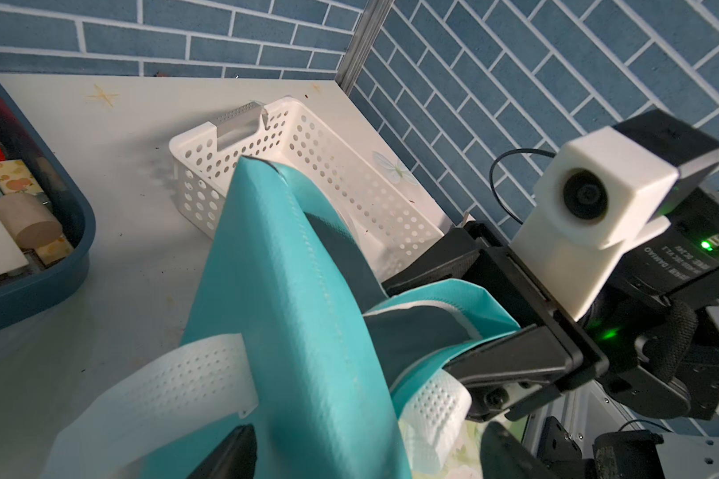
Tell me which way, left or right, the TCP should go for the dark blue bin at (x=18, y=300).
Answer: Left.
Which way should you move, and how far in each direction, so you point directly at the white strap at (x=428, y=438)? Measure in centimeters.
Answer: 2.1 cm right / 0.8 cm down.
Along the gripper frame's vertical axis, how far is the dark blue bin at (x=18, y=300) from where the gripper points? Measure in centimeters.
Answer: 2.5 cm down.
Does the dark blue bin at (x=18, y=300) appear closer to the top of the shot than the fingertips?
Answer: Yes.
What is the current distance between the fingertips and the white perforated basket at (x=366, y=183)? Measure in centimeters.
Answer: About 38.6 cm.
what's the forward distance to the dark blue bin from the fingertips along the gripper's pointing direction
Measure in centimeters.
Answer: About 10.5 cm.
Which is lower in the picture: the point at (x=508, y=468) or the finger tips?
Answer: The point at (x=508, y=468).
